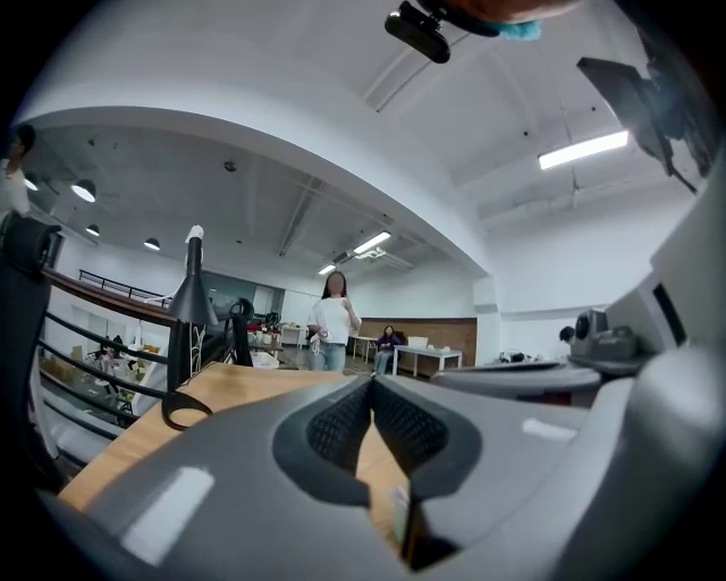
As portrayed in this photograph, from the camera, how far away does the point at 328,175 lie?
1135 millimetres

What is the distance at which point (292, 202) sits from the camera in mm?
3174

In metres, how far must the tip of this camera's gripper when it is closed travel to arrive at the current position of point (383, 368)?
3.822

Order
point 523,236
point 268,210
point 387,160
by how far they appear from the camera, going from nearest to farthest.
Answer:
point 387,160 → point 523,236 → point 268,210

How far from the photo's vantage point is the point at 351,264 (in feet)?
18.291

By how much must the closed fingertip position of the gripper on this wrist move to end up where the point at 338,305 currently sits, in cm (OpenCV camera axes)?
(-26.9, 9.5, 147.8)

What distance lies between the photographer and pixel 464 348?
301.4 centimetres

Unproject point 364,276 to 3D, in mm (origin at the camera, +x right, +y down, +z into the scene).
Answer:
(-61, -473, 5877)

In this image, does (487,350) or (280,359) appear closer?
(487,350)

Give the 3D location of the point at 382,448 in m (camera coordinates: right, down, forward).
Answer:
(0.044, 0.425, 0.360)

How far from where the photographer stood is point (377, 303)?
5173 millimetres

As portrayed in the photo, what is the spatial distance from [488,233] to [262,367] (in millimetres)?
4001

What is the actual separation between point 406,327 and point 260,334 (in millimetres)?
3315

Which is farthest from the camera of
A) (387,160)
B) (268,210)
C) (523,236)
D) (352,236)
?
(352,236)

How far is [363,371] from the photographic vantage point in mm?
3694

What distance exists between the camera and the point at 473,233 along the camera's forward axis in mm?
2400

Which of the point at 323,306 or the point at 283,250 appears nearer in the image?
the point at 323,306

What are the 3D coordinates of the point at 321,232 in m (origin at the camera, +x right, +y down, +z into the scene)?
(-1.149, -1.487, 4.191)

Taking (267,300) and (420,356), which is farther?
(267,300)

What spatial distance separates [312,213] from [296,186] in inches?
26.07

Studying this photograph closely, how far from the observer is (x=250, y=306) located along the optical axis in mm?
1190

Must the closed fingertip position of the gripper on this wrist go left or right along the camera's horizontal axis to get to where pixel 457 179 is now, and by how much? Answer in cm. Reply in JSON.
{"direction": "right", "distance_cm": 139.3}

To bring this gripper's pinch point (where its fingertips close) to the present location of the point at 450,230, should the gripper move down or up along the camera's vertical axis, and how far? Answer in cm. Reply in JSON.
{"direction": "up", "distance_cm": 77.0}

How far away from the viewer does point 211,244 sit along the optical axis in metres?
3.977

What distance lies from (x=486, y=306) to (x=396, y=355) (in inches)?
78.48

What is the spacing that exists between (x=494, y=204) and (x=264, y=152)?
3.452 meters

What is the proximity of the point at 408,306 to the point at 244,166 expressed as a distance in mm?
4524
